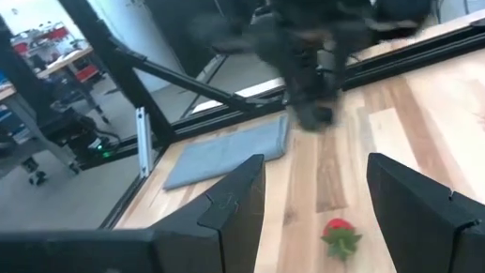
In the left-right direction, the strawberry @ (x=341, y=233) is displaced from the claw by 4.3 centimetres right.
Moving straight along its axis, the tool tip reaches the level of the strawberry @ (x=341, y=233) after 14.5 centimetres.
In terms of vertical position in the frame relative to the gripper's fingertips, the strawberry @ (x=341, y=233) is further down.
